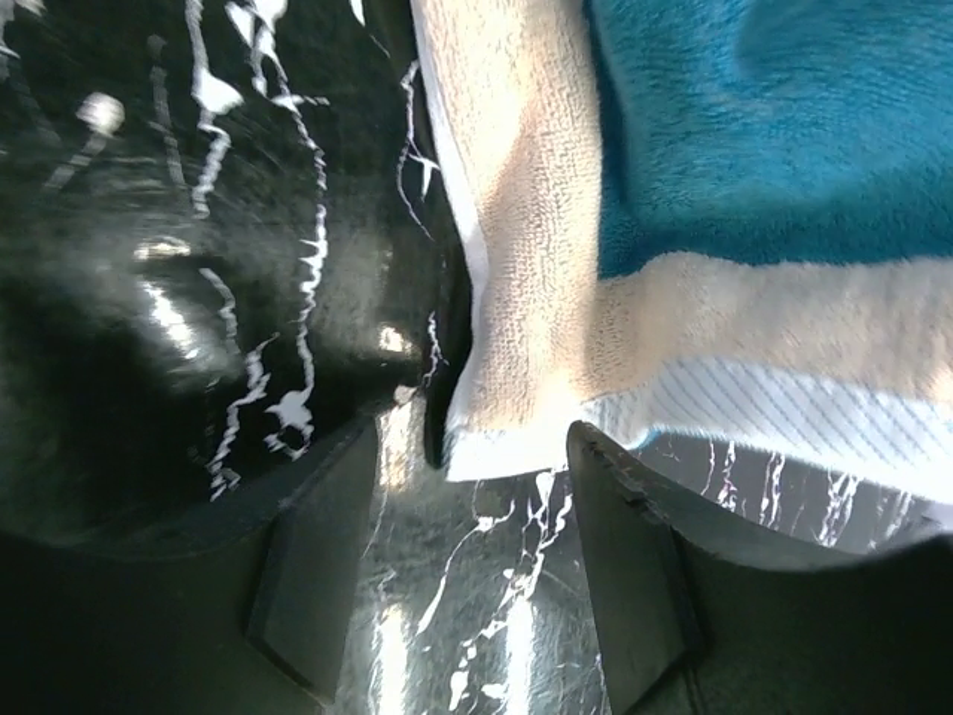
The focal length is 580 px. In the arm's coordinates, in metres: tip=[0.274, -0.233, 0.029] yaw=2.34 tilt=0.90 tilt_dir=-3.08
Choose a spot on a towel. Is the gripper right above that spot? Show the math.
Towel: pixel (716, 279)
Going straight down, the gripper lands at: (451, 429)
Offset right in the image ≈ 0.056 m
Offset up in the image ≈ 0.041 m
Image right, in the arm's axes = (cos(yaw), sin(yaw)) = (cos(2.34), sin(2.34)) = (-0.696, 0.718)
Image up, in the arm's axes = (-sin(yaw), cos(yaw)) = (-0.718, -0.696)
Move = offset right · image right + offset up · image up = 0.056 · (-0.696, 0.718) + 0.041 · (-0.718, -0.696) = (-0.068, 0.012) m
Goal = tip + move = (0.274, -0.233) + (-0.068, 0.012) = (0.206, -0.221) m
Distance to move = √((-0.068)² + 0.012²) = 0.069 m
Lined up (within 0.02 m)? 0.069 ≥ 0.02, so no
